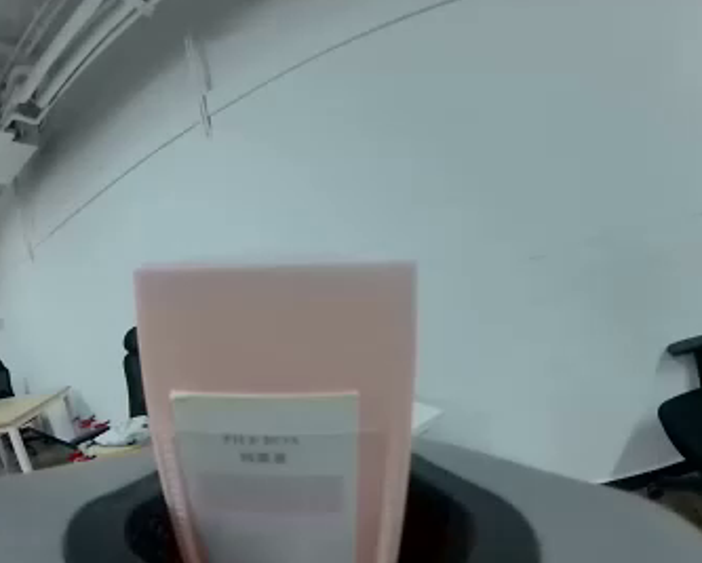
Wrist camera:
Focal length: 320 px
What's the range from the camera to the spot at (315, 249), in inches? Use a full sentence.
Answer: In camera coordinates, the spot at (315, 249) has a depth of 53.7 inches.
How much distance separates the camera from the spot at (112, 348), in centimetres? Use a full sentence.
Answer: The range from the camera to the spot at (112, 348) is 194.0 centimetres.
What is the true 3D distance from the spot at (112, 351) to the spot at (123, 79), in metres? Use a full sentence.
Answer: The real-world distance between the spot at (112, 351) and the spot at (123, 79) is approximately 1.989 metres.
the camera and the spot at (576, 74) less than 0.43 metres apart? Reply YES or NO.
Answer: NO
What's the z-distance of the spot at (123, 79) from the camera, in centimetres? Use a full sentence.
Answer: Seen from the camera, the spot at (123, 79) lies at a depth of 163.6 centimetres.
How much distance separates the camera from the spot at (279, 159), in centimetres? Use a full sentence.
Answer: From the viewpoint of this photo, the spot at (279, 159) is 136.5 centimetres away.
